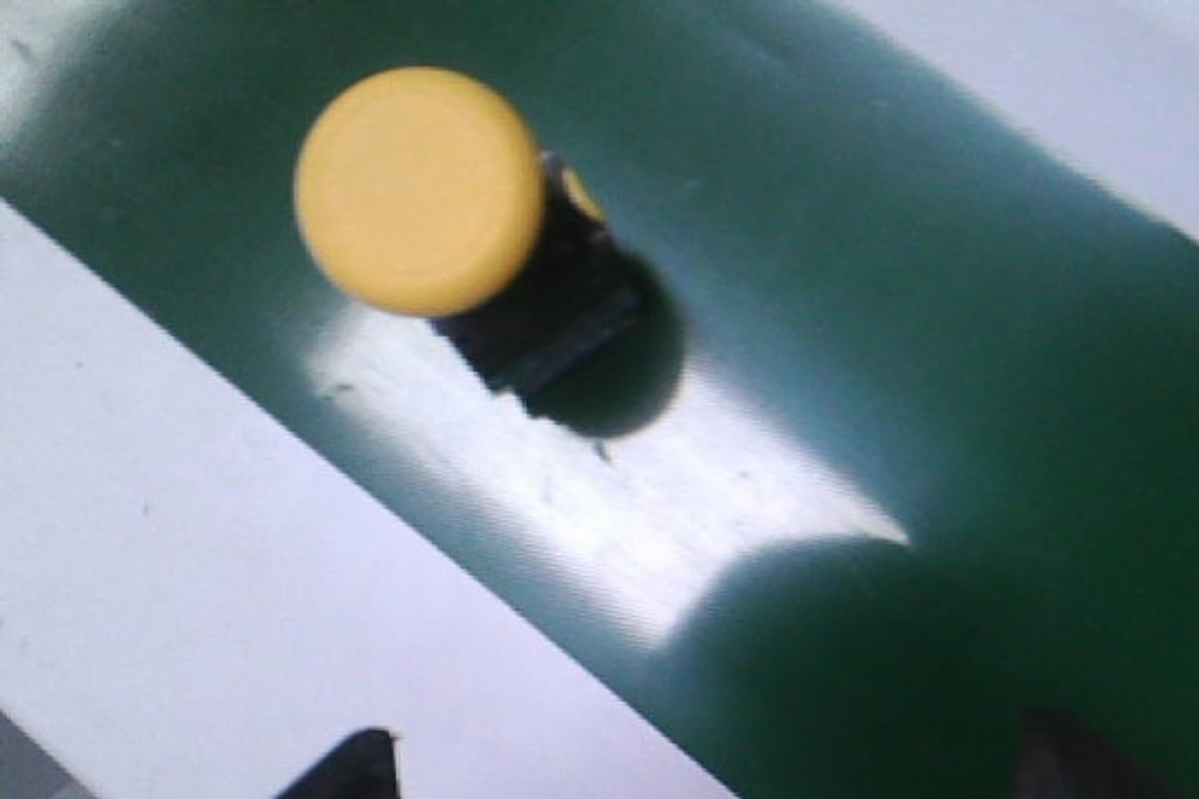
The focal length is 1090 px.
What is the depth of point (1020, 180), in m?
0.223
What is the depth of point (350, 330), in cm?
23.7
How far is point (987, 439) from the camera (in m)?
0.221
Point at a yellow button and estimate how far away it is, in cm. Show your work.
Location: (421, 187)
Edges: (295, 192), (543, 192)
Apparent size = 543 - 295 = 248 px
Real size ~ 2.9 cm
Depth = focal length * real size / apparent size = 1090 * 2.9 / 248 = 12.7 cm
